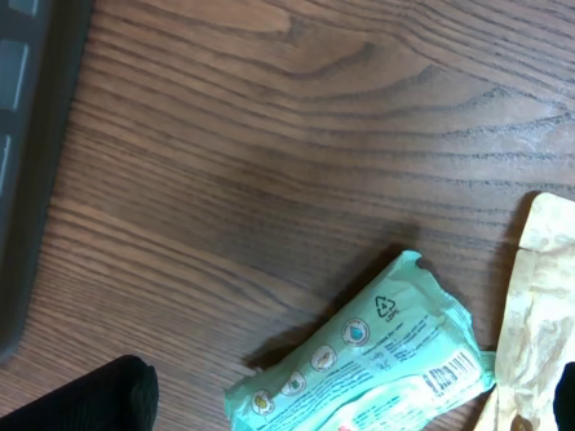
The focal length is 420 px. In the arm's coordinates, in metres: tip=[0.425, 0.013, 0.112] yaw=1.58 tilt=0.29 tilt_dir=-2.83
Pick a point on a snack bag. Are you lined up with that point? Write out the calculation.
Snack bag: pixel (390, 365)
Spot straight below the gripper: (369, 259)
Offset right in the picture ≈ 0.012 m
Offset up in the picture ≈ -0.044 m
Picture right, in the arm's axes = (cos(yaw), sin(yaw)) = (cos(1.58), sin(1.58)) = (-0.009, 1.000)
Picture up, in the arm's axes = (-sin(yaw), cos(yaw)) = (-1.000, -0.009)
Move = offset right × picture right + offset up × picture up = 0.012 × (-0.009, 1.000) + (-0.044) × (-1.000, -0.009) = (0.044, 0.012) m
Goal = tip + move = (0.425, 0.013) + (0.044, 0.012) = (0.469, 0.025) m
Length of the move = √(0.044² + 0.012²) = 0.046 m
Lined up (within 0.02 m)? 0.046 ≥ 0.02, so no
